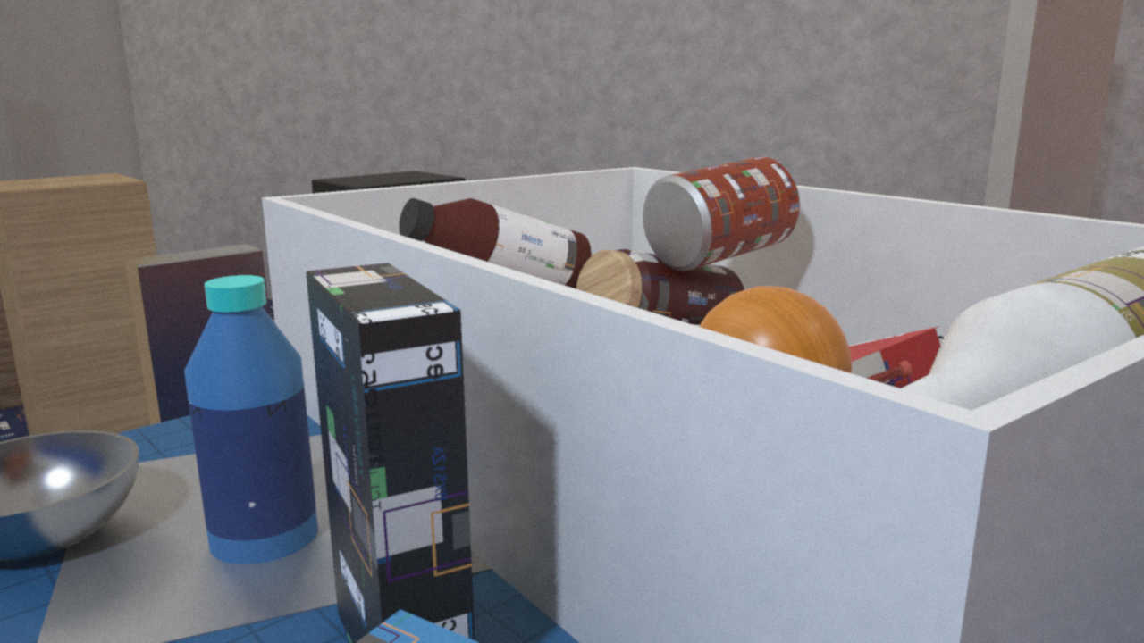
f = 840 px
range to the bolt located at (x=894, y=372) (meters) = 0.488
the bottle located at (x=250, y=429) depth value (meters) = 0.448
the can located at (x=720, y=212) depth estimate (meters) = 0.619
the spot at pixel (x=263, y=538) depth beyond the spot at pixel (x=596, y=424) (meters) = 0.105
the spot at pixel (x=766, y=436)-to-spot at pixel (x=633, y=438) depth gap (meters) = 0.059
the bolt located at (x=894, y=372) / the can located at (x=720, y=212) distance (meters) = 0.188
